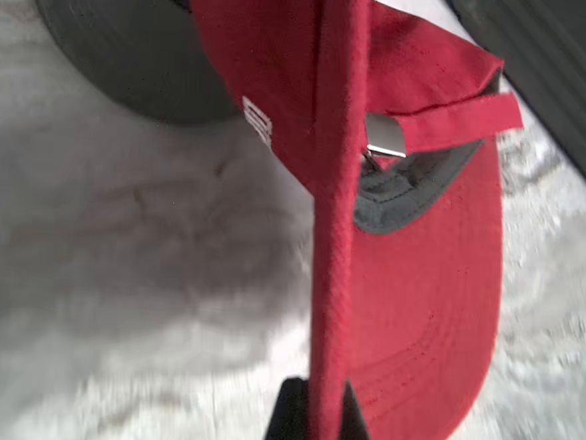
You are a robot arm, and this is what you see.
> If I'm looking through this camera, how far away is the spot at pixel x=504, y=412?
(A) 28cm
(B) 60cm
(A) 28cm
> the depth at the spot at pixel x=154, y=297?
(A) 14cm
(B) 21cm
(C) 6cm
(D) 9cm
(B) 21cm
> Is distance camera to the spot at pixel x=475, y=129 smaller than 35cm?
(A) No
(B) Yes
(B) Yes
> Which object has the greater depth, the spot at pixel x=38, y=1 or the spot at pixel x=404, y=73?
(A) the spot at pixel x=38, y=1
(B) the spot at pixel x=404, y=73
(A) the spot at pixel x=38, y=1
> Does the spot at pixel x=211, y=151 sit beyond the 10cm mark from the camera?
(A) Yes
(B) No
(A) Yes
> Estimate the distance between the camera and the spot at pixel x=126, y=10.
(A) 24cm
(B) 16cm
(A) 24cm
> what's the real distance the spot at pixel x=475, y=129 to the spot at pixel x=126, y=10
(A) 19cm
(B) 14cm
(A) 19cm
